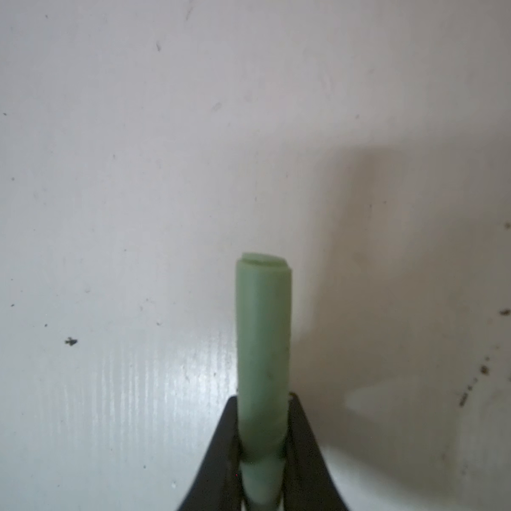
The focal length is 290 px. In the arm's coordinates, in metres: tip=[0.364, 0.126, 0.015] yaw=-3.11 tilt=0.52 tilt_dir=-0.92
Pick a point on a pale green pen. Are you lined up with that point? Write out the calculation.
Pale green pen: pixel (261, 485)
Going straight down, the gripper lands at: (260, 413)
Gap right in the picture ≈ 0.007 m
Gap up in the picture ≈ -0.005 m
Picture right, in the arm's axes = (cos(yaw), sin(yaw)) = (cos(-3.11), sin(-3.11)) = (-1.000, -0.032)
Picture up, in the arm's axes = (-sin(yaw), cos(yaw)) = (0.032, -1.000)
Move = gap right × picture right + gap up × picture up = 0.007 × (-1.000, -0.032) + (-0.005) × (0.032, -1.000) = (-0.007, 0.005) m
New position = tip + move = (0.364, 0.126) + (-0.007, 0.005) = (0.357, 0.131) m
Length of the move = √((-0.007)² + 0.005²) = 0.009 m
Lined up (within 0.02 m)? 0.009 < 0.02, so yes
